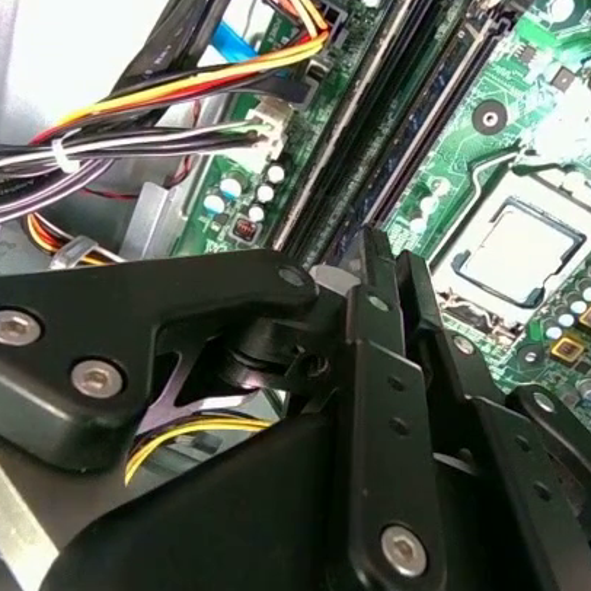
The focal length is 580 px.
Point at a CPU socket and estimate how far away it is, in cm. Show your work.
Pixel: (524, 239)
Edges: (469, 302), (564, 192)
Size in the image = sqrt((564 - 469)^2 + (302 - 192)^2) = 145 px
True size: about 5.5 cm
Depth = focal length * true size / size in the image = 580 * 5.5 / 145 = 22.0 cm
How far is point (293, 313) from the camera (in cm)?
11.1
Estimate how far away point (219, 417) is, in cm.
24.4
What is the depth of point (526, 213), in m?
0.213
